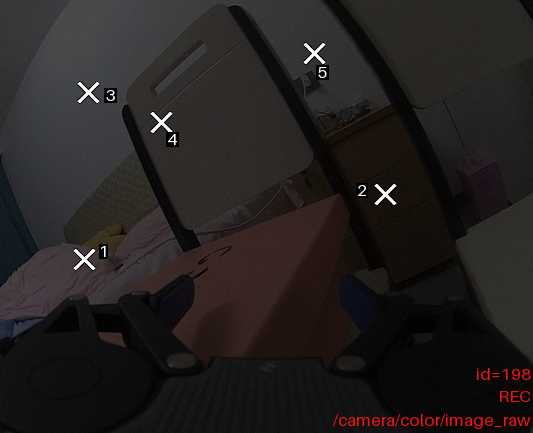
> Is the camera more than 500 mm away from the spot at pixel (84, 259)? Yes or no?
Yes.
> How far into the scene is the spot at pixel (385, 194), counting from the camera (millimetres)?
847 mm.
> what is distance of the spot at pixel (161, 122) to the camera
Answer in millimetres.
517 mm.
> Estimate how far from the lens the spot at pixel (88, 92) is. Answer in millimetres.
1574 mm.
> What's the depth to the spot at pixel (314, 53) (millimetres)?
1145 mm.
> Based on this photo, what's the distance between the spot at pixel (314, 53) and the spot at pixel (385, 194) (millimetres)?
750 mm.
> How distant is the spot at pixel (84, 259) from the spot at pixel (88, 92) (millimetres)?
1340 mm.
